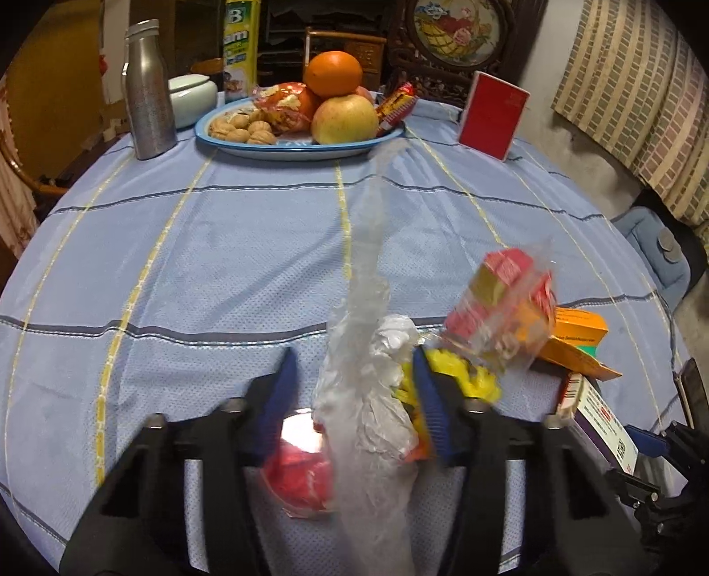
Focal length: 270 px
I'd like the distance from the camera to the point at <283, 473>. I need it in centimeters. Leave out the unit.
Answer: 9
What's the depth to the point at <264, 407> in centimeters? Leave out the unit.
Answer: 8
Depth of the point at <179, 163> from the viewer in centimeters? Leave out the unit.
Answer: 26
